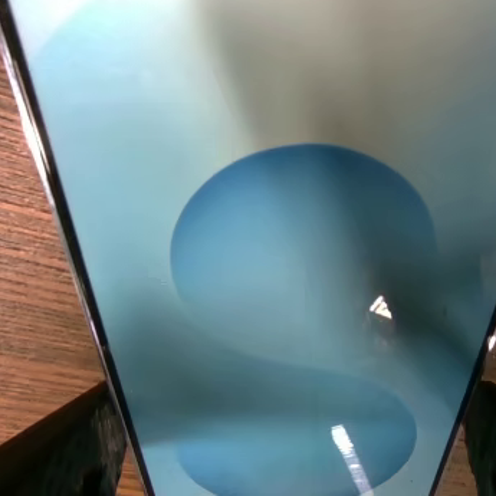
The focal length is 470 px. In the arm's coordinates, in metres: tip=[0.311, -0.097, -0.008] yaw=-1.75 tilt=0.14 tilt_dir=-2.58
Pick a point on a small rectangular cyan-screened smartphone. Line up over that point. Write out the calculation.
Small rectangular cyan-screened smartphone: at (305, 268)
Spot straight below the gripper: (301, 403)
Error right in the picture ≈ 0.000 m
Error up in the picture ≈ 0.034 m
Picture right, in the arm's axes = (cos(yaw), sin(yaw)) = (cos(-1.75), sin(-1.75)) = (-0.178, -0.984)
Picture up, in the arm's axes = (-sin(yaw), cos(yaw)) = (0.984, -0.178)
Move = error right × picture right + error up × picture up = 0.000 × (-0.178, -0.984) + 0.034 × (0.984, -0.178) = (0.033, -0.006) m
Target = tip + move = (0.311, -0.097) + (0.033, -0.006) = (0.344, -0.103) m
Length of the move = √(0.033² + (-0.006)²) = 0.034 m
Lined up to begin with (within 0.02 m)? 0.034 ≥ 0.02, so no
